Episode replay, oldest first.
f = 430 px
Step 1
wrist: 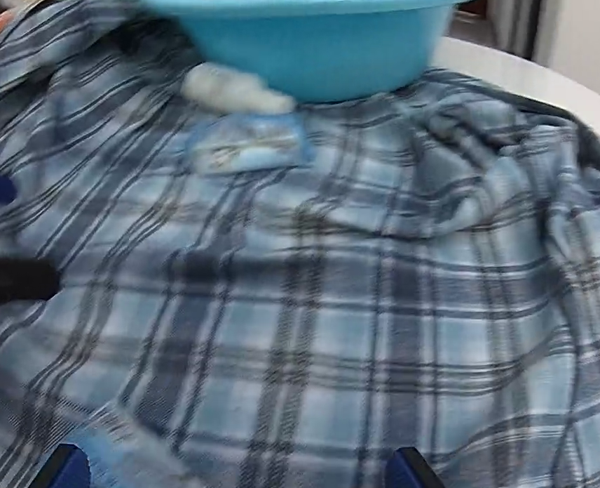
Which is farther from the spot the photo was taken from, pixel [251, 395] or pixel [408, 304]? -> pixel [408, 304]
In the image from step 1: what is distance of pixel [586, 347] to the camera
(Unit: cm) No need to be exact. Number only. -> 18
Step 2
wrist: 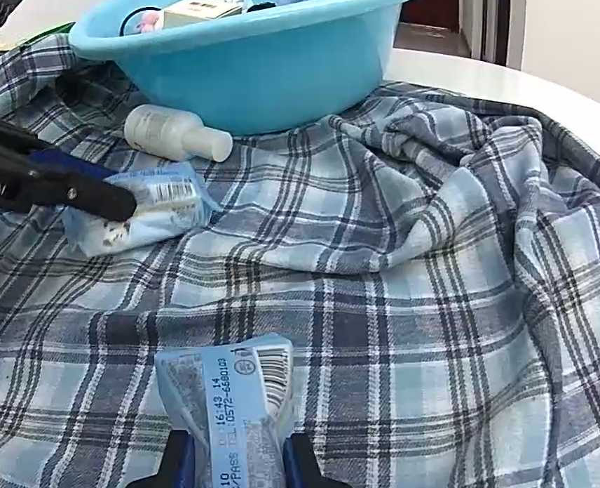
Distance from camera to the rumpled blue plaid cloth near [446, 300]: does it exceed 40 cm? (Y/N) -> N
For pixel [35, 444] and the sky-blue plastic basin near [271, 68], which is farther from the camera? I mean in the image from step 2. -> sky-blue plastic basin near [271, 68]
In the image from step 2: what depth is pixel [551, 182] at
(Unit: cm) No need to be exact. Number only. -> 26
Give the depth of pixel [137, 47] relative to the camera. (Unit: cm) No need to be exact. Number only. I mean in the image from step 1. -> 42
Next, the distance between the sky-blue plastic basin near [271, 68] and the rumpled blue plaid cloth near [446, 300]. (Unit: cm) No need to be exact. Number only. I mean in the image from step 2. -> 18
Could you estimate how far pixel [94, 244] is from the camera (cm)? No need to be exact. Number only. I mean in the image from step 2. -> 23
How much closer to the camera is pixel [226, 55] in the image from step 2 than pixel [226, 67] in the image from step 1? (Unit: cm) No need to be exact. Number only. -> 8
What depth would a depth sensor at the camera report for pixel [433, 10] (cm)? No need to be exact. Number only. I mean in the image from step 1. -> 28
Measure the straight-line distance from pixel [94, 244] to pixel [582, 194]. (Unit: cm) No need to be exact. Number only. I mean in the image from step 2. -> 29
